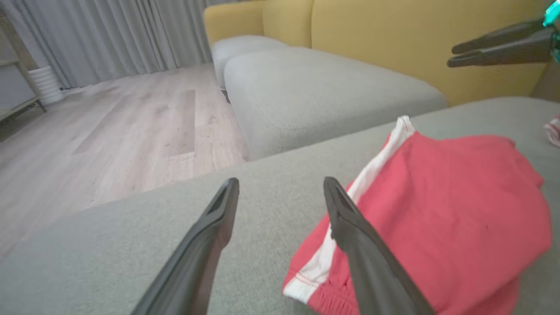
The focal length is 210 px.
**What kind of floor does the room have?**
The room has a pale, wood-look plank floor.

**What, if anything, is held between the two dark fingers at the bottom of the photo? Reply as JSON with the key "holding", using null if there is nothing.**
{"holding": null}

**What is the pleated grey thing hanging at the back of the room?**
A curtain

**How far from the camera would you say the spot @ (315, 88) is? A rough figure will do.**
0.62 m

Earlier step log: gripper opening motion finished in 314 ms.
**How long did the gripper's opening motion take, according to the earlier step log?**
314 ms

